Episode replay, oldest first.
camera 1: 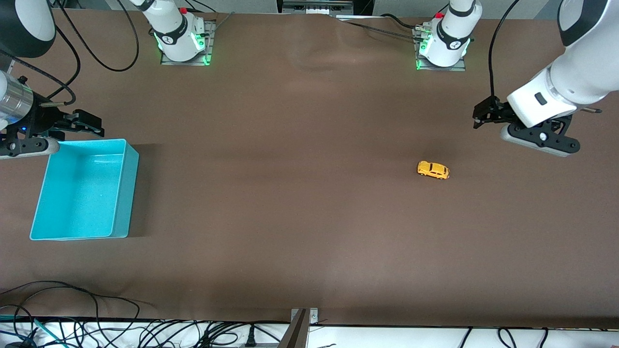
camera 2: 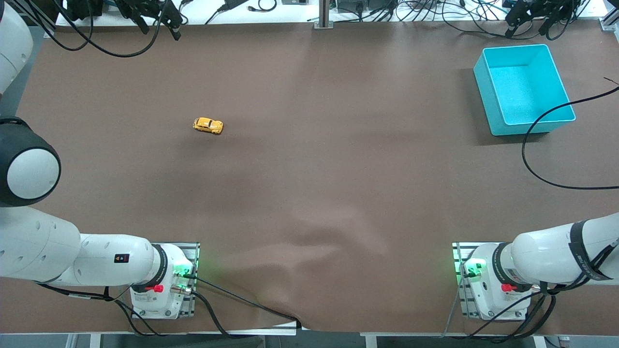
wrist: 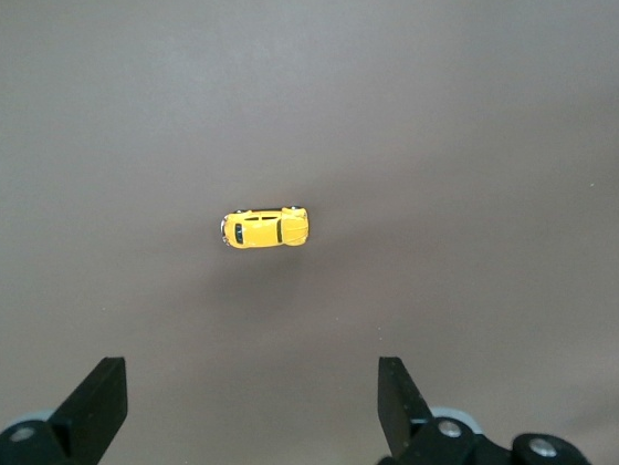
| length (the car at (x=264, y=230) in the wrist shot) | 110 millimeters. |
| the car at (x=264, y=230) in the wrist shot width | 46 millimeters. |
